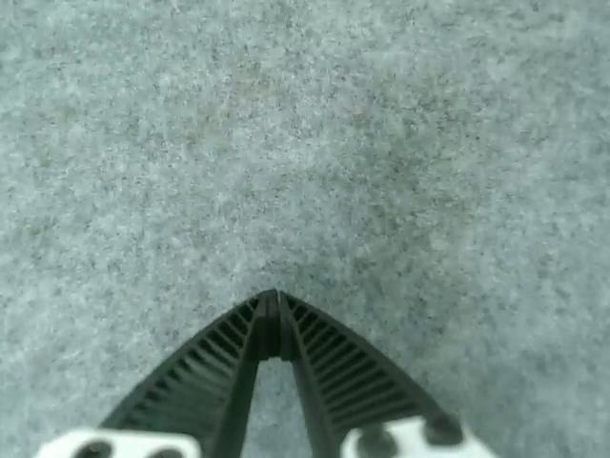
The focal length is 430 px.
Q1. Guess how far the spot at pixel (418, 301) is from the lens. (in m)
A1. 0.16 metres

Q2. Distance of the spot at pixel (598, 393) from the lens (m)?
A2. 0.15 metres

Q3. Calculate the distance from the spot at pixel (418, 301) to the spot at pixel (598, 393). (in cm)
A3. 7 centimetres

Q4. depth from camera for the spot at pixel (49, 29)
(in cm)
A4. 19 centimetres

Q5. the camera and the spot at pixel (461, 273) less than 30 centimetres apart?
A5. yes

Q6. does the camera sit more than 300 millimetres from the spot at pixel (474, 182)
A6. no

